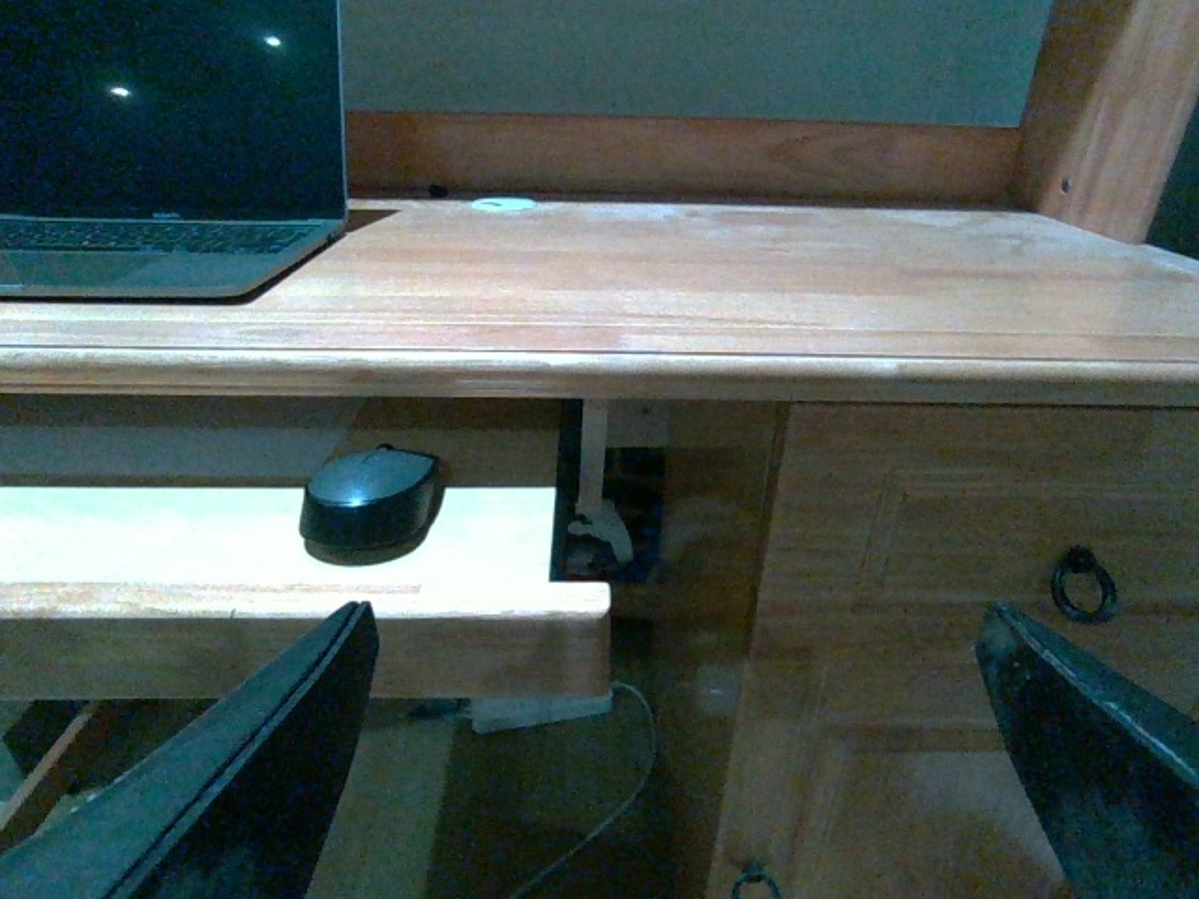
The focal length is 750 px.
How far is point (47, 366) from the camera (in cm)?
33.2
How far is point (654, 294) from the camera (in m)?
0.444
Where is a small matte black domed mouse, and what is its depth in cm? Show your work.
Pixel: (368, 501)
Edge pixels: (304, 498), (433, 498)
Apparent span = 433 − 304 = 129 px
Actual span ≈ 6.0 cm
Distance = focal length × actual span ÷ apparent span = 750 × 6.0 ÷ 129 = 34.9 cm
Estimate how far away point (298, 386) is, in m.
0.337
